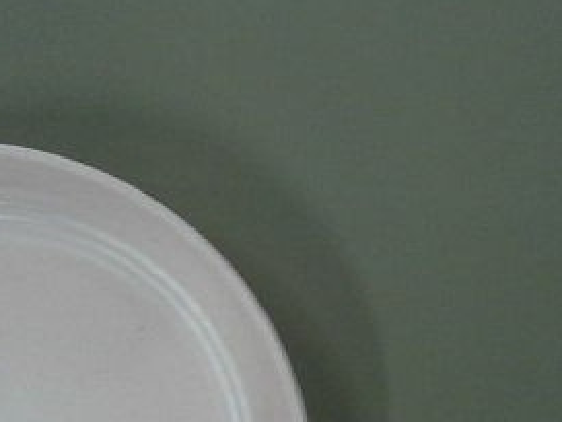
Prompt: The point at x=31, y=406 is how far from the camera (cm)?
Response: About 29.1cm.

Prompt: How far would I have to move to get from the point at x=381, y=285 to the point at x=320, y=110 in a straight line (cm)?
Response: About 5.7cm.

Prompt: What depth would a depth sensor at the camera report for the point at x=381, y=285 (cm)?
Response: About 29.3cm.

Prompt: does the point at x=235, y=241 exceed 20cm in distance from the camera
(yes/no)
Response: Yes.

Prompt: What's the range from the camera to the point at x=50, y=184 (cm)?
Response: About 27.6cm.

Prompt: If I'm looking through this camera, how far away is the point at x=217, y=56 (cm)?
Response: About 29.4cm.

